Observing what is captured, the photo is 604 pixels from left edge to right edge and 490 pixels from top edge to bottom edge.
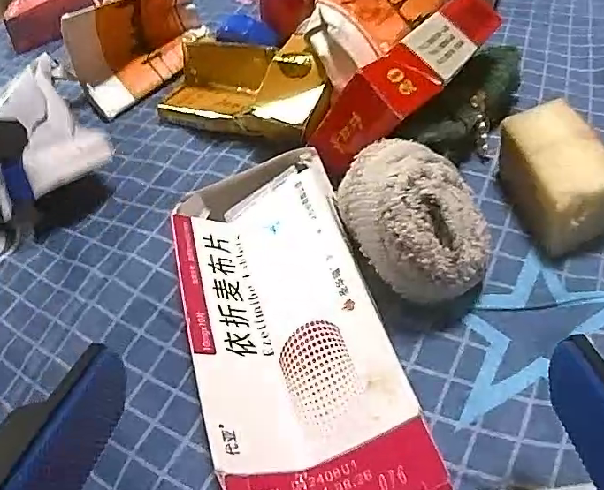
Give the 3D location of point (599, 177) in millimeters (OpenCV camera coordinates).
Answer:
(95, -21, 154)

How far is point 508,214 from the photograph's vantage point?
7.37 inches

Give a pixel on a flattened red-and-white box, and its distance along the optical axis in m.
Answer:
(309, 370), 0.149 m

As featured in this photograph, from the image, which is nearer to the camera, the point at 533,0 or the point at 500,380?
the point at 500,380

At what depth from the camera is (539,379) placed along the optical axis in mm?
143

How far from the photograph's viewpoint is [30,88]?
214mm

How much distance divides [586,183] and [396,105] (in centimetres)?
6.7

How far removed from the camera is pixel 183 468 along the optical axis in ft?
0.475

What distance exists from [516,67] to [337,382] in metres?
0.158

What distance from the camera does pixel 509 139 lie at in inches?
7.08

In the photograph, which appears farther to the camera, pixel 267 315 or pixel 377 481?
pixel 267 315

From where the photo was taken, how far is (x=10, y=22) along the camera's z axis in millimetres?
382

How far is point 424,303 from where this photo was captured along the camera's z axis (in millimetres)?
161

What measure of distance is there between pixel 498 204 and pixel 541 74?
0.103 metres

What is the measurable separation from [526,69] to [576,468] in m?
0.205

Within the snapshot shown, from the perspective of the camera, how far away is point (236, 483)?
12.3 cm

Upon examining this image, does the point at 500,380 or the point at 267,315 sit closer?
the point at 500,380

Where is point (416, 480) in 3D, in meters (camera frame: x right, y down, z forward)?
(0.026, 0.057, 0.120)
